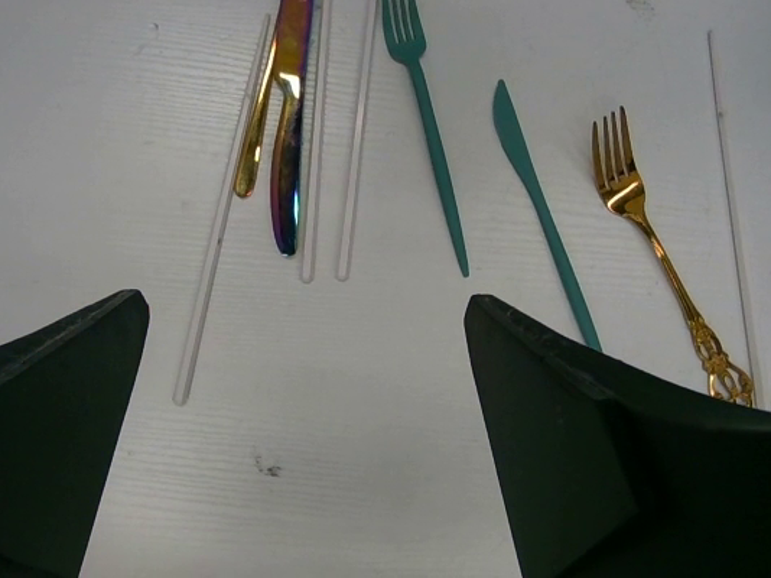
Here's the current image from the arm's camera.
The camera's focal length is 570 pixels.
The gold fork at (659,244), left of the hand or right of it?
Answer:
Going by the photo, right.
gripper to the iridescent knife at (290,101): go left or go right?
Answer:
left
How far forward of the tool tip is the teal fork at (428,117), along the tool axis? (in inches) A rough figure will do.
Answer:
Around 7 in to go.
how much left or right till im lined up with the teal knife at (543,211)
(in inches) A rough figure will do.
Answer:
It's 5 in to the right.
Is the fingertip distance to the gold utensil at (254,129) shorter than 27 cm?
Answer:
Yep.
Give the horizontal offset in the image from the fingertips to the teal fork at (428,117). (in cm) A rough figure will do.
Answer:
Roughly 6 cm to the right.
